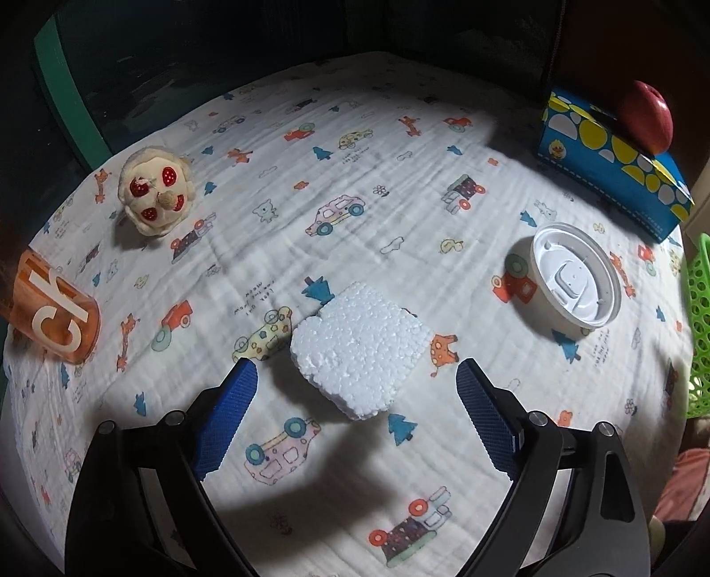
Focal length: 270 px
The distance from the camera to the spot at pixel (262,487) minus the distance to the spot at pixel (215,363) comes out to -1.5in.
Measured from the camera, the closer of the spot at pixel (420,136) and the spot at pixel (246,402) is the spot at pixel (246,402).
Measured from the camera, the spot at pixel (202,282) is 7.4in away.
